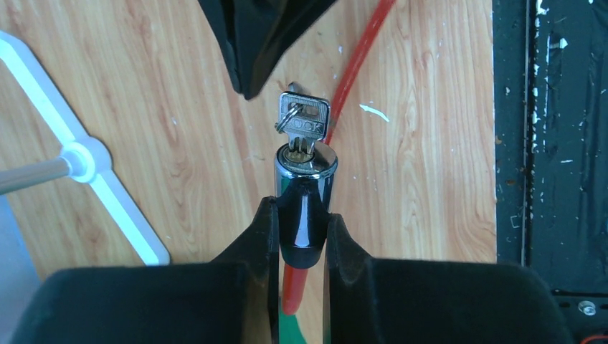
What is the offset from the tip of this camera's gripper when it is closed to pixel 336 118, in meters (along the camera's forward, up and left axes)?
(0.179, 0.078, -0.029)

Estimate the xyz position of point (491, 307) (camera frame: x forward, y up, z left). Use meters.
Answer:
(0.032, -0.014, -0.019)

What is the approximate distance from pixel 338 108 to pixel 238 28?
0.223 m

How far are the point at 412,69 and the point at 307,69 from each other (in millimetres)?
105

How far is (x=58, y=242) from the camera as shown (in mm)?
494

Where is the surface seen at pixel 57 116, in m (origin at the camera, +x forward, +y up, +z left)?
(0.397, 0.076, 0.327)

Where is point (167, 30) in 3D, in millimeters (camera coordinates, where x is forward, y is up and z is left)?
(352, 166, 163)

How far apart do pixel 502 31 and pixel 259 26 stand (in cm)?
27.0

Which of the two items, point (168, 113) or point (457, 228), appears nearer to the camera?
point (457, 228)

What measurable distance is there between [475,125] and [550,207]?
109 mm

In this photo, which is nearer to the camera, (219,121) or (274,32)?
(274,32)

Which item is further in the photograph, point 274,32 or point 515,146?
point 515,146

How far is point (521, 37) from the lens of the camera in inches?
10.69

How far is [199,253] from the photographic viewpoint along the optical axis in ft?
1.396

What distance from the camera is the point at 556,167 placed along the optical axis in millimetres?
289

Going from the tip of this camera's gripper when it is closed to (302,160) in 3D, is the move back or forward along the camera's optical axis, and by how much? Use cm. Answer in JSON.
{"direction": "back", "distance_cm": 3.6}

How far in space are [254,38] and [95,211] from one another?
46.9 cm

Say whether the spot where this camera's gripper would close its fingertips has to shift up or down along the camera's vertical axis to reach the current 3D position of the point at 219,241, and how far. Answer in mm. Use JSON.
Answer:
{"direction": "down", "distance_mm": 70}

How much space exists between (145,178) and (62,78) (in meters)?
0.172

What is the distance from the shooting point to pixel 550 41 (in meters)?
0.266

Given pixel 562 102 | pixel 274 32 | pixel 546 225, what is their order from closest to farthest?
pixel 274 32 → pixel 562 102 → pixel 546 225

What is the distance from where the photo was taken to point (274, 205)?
12.1 cm

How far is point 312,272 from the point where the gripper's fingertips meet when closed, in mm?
260

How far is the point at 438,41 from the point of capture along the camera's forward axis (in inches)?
11.27

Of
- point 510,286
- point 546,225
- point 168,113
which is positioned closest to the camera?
point 510,286

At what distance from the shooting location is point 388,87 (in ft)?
1.010

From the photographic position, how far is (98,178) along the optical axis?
0.407 meters
